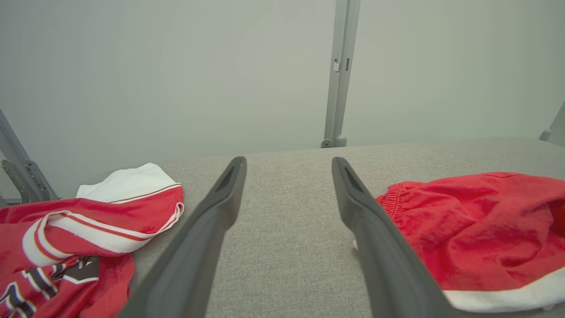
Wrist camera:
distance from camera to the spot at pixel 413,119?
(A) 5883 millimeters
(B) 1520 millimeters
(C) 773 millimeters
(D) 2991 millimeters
C
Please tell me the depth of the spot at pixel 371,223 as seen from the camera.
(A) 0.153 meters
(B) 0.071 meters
B
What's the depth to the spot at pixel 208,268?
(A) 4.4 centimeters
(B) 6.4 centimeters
B
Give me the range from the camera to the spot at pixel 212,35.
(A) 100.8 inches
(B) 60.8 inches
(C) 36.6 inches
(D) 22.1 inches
D
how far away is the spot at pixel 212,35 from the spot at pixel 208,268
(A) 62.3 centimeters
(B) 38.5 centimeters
A
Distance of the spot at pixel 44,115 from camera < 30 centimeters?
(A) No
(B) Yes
A
